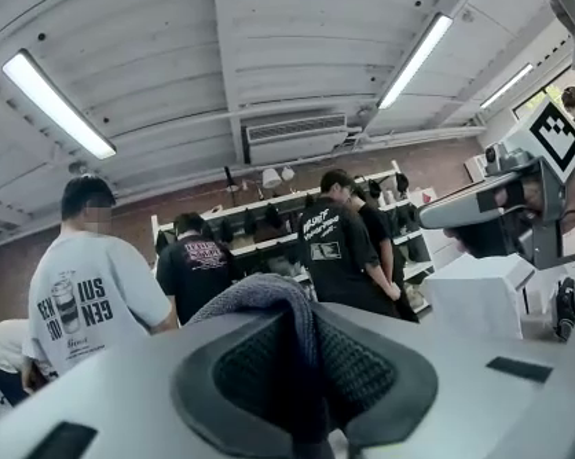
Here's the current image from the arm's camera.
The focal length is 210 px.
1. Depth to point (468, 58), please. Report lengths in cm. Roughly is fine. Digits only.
169
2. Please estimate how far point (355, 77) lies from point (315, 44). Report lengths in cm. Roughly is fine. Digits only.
76
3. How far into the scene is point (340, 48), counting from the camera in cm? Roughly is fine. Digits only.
151
